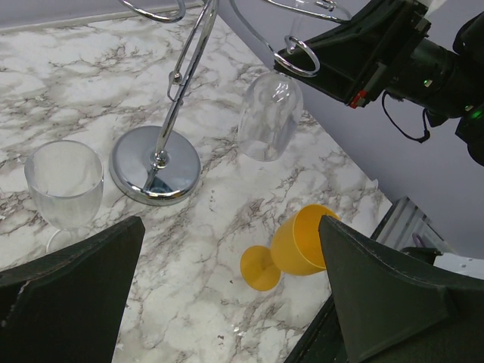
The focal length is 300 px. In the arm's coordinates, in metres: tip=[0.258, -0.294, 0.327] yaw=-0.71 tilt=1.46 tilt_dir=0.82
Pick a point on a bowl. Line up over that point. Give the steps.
Bowl: pixel (270, 117)
Where the gripper would land: (143, 317)
Gap right in the picture ≈ 0.069 m
Gap up in the picture ≈ 0.171 m
Picture right, in the arm's axes = (cos(yaw), sin(yaw)) = (cos(-0.71), sin(-0.71)) = (0.758, -0.652)
Picture up, in the arm's axes = (-sin(yaw), cos(yaw)) = (0.652, 0.758)
Move = gap right × picture right + gap up × picture up = 0.069 × (0.758, -0.652) + 0.171 × (0.652, 0.758) = (0.164, 0.085) m
New position = tip + move = (0.258, -0.294) + (0.164, 0.085) = (0.422, -0.209) m
Distance to move = √(0.164² + 0.085²) = 0.185 m
Lined up to begin with (within 0.02 m)? 0.185 ≥ 0.02, so no
